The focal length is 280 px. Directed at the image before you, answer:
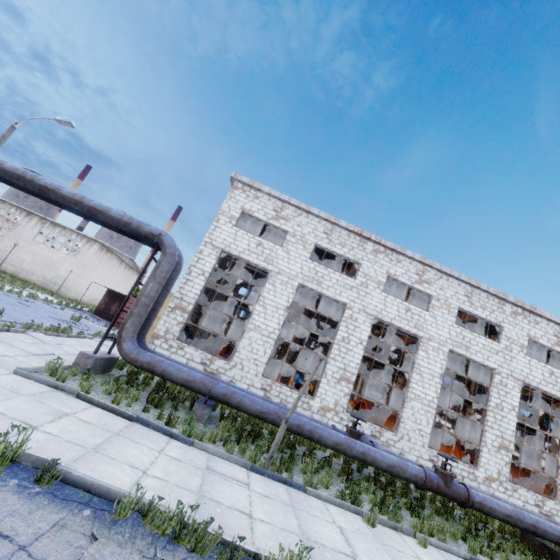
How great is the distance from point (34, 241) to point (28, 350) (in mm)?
34198

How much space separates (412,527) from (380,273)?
11.2m

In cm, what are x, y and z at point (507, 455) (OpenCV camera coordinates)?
(1170, 900, 1437)

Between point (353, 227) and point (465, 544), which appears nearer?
point (465, 544)

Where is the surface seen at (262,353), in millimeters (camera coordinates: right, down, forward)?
(-892, 3633, 13922)

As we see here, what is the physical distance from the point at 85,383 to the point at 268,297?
8826 millimetres

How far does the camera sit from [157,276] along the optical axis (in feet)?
32.0

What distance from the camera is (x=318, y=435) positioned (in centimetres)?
920

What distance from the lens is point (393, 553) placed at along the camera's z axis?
18.9ft

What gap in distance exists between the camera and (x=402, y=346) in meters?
34.1

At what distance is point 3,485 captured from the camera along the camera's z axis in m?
3.33

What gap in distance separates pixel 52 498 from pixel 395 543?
6.81 meters

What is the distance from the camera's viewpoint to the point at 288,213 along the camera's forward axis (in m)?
16.0

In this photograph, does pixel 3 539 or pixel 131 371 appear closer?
pixel 3 539

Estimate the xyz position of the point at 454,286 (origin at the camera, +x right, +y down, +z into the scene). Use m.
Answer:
(10.19, 0.38, 16.34)

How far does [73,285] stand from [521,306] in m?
42.7

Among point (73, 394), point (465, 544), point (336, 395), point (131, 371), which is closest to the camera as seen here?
point (73, 394)

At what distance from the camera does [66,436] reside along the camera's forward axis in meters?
4.93

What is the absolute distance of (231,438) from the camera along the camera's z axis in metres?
8.25

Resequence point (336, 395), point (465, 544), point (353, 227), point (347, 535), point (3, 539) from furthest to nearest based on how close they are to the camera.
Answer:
point (353, 227) → point (336, 395) → point (465, 544) → point (347, 535) → point (3, 539)

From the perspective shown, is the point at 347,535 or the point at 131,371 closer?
the point at 347,535

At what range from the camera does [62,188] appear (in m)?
10.1

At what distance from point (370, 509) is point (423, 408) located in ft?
29.0
